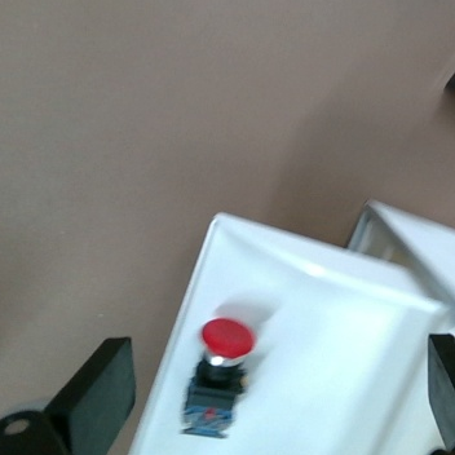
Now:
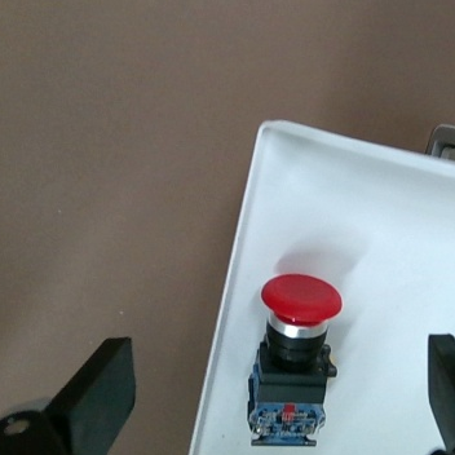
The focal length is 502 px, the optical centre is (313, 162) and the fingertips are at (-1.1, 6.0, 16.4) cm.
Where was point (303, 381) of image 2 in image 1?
[222, 394]
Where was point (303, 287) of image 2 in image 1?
[229, 331]
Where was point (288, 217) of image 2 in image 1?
[227, 279]
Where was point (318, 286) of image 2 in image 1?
[240, 331]
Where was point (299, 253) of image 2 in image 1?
[232, 303]
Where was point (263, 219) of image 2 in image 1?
[209, 277]
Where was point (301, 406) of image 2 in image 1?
[219, 410]
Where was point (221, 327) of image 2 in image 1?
[172, 348]
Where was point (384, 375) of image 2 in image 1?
[282, 395]
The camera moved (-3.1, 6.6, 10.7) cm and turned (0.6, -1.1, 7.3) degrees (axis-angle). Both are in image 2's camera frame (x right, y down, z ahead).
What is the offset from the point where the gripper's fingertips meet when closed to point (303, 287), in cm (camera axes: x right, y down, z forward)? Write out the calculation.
Same point in image 1: (229, 331)
Lens distortion: small
Corrected for the turn = (229, 331) rotated by (-0.6, 1.1, -7.3) degrees = (261, 345)
Disparity in y = 345 - 287 = 58 px
Pixels from centre = 345 - 162 = 183 px
Depth = (focal length * move down - pixels from centre * move ahead) / disparity = (502 * 6.6 - 183 * 10.7) / 58 = (3313.2 - 1958.1) / 58 = 1355.1 / 58 = 23.4 cm
Right of the camera = (x - centre x) * depth / focal length = (303 - 313) * 23.4 / 502 = -0.5 cm
Down from the camera = (y - centre y) * depth / focal length = (287 - 162) * 23.4 / 502 = 5.8 cm
From the fingertips = (right, down, depth) - fingertips = (-0.5, 5.8, 23.4) - (-1.1, 6.0, 16.4) = (0.6, -0.2, 7.0) cm
Between the fingers? no
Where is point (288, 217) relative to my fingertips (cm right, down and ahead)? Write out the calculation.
Same point in image 1: (227, 279)
Lens distortion: small
Corrected for the turn = (227, 279) rotated by (-0.6, 1.1, -7.3) degrees = (253, 294)
Disparity in y = 294 - 217 = 77 px
Pixels from centre = 294 - 162 = 132 px
Depth = (focal length * move down - pixels from centre * move ahead) / disparity = (502 * 6.6 - 132 * 10.7) / 77 = (3313.2 - 1412.4) / 77 = 1900.8 / 77 = 24.7 cm
Right of the camera = (x - centre x) * depth / focal length = (288 - 313) * 24.7 / 502 = -1.2 cm
Down from the camera = (y - centre y) * depth / focal length = (217 - 162) * 24.7 / 502 = 2.7 cm
From the fingertips = (right, down, depth) - fingertips = (-1.2, 2.7, 24.7) - (-1.1, 6.0, 16.4) = (-0.1, -3.3, 8.3) cm
Between the fingers? no
